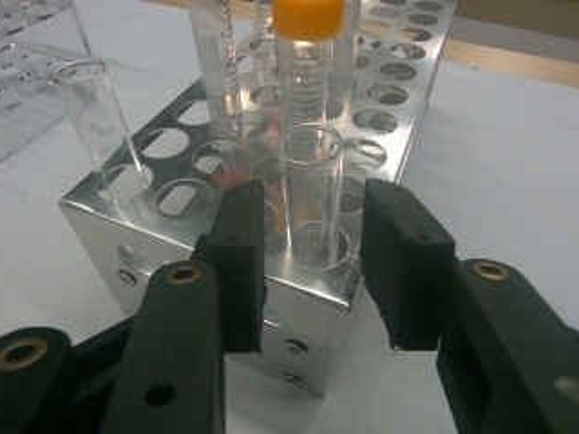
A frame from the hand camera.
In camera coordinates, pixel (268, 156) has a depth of 14.7 cm.
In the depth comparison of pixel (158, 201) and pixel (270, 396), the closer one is pixel (158, 201).
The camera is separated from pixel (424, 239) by 7.6 cm.
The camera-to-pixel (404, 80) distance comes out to 18.8 cm.
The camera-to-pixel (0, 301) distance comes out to 18.5 cm.
